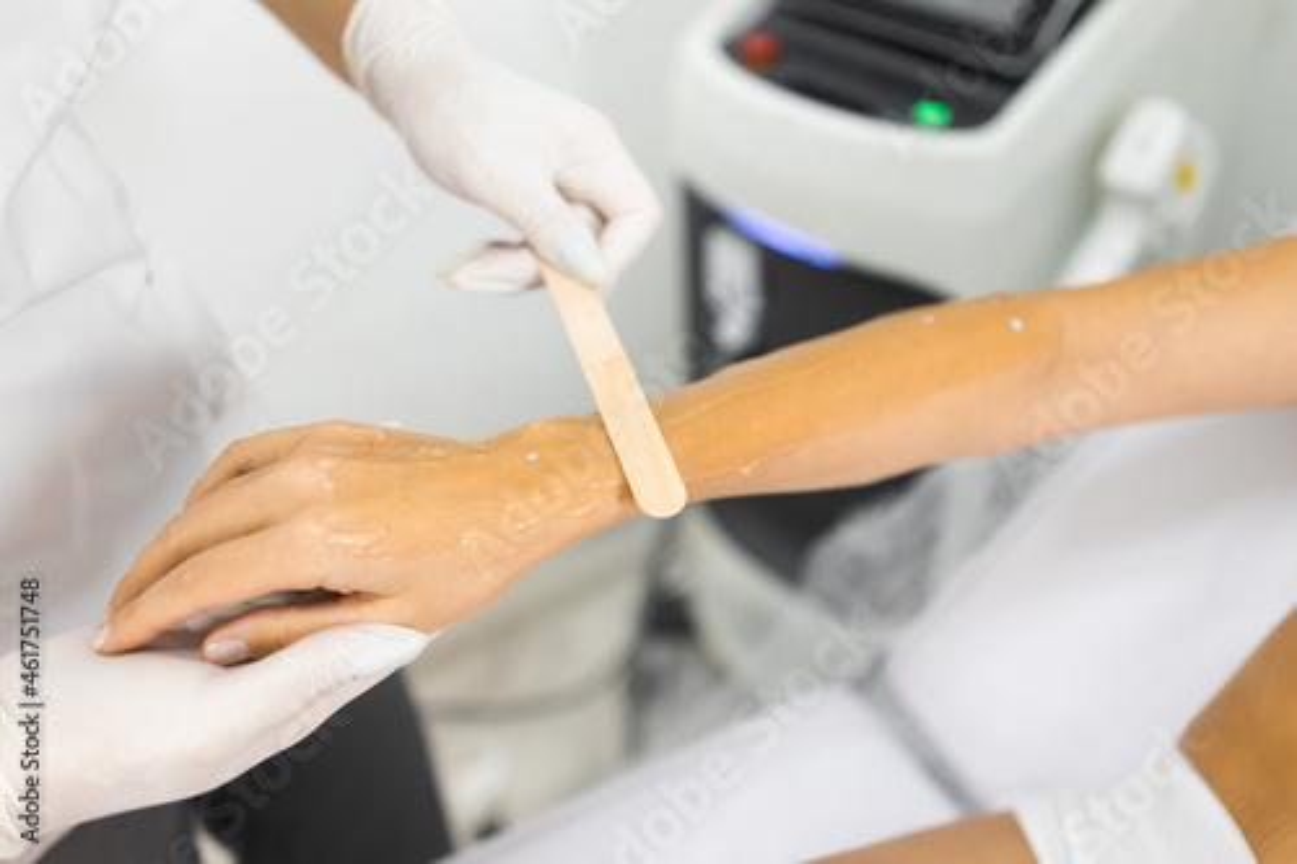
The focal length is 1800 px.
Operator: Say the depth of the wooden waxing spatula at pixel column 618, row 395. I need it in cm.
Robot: 61.4 cm, roughly.
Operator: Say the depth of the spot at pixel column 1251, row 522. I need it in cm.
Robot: 79.1 cm, roughly.
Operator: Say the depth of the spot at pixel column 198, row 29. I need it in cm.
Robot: 68.8 cm, roughly.
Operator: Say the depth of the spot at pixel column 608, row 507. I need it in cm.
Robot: 61.1 cm, roughly.
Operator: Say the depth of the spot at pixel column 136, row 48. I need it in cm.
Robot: 67.8 cm, roughly.
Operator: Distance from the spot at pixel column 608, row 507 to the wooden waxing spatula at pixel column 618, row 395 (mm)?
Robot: 38 mm or so.
